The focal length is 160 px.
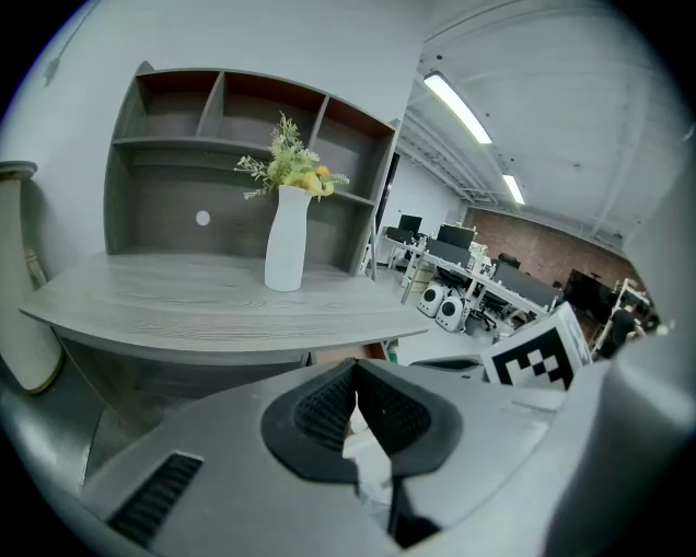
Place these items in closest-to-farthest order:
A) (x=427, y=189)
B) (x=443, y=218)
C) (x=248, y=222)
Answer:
(x=248, y=222) < (x=427, y=189) < (x=443, y=218)

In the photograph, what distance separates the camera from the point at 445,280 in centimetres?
281.8

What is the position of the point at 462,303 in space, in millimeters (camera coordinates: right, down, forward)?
(1403, 311, 1780)

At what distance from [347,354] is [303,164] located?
0.451 metres

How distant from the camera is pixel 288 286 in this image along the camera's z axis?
388 millimetres

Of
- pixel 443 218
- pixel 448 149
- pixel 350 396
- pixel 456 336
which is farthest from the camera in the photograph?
pixel 443 218

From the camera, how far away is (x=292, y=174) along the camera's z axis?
0.948 ft

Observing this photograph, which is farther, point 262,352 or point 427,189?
point 427,189

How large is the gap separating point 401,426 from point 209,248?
68.4 cm

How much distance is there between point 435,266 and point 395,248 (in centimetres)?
123.4

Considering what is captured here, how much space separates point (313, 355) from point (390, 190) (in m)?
3.922

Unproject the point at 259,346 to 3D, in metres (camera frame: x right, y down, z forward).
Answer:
(-0.131, 0.101, 0.220)

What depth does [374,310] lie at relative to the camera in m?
0.418

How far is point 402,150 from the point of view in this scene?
2913 millimetres

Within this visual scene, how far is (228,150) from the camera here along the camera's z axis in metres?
0.346

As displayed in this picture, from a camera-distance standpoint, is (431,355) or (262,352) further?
(431,355)

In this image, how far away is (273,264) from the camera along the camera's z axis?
0.361 metres

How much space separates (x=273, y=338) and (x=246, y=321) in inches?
2.47

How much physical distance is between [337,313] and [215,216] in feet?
1.715

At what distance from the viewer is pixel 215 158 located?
370mm

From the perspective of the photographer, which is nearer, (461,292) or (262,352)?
(262,352)

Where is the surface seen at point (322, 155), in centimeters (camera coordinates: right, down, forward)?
(-9.2, -43.6, 50.5)

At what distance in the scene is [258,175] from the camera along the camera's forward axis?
0.967ft
